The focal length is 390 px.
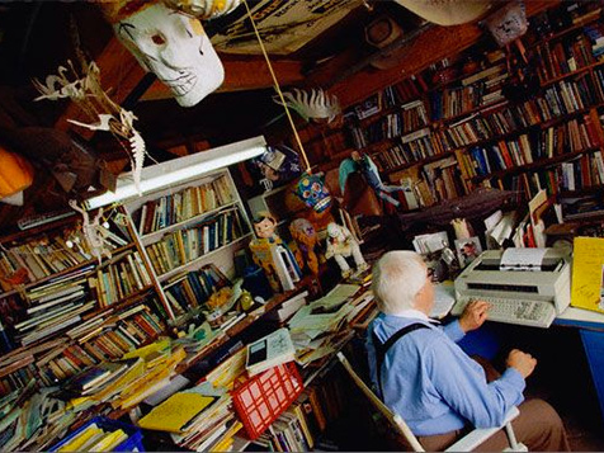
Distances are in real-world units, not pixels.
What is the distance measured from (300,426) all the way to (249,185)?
2628 mm

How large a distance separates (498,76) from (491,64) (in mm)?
140

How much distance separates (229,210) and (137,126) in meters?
1.18

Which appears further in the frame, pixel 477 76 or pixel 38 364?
pixel 477 76

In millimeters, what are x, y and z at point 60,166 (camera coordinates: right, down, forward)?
(-1207, -299, 2058)

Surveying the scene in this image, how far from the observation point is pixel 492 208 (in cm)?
279

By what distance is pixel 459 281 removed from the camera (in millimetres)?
2452

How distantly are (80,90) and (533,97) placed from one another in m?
3.73

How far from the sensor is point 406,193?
4459 mm

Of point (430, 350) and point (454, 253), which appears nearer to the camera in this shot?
point (430, 350)

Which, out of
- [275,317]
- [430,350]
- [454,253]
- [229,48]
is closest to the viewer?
[430,350]

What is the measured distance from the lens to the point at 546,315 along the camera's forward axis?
195 centimetres

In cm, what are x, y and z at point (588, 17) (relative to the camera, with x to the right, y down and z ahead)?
(240, -176, 308)

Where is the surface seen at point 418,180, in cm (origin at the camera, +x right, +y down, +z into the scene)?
(136, -53, 443)

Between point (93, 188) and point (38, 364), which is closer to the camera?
point (93, 188)

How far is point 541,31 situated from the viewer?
132 inches

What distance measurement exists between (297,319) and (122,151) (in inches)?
90.0

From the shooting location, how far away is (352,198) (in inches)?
149

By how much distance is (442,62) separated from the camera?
3.91 m

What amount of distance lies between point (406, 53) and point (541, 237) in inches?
69.8

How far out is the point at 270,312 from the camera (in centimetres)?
350

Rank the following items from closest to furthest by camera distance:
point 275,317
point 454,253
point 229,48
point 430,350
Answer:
point 430,350 → point 229,48 → point 454,253 → point 275,317

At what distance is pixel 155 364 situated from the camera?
109 inches
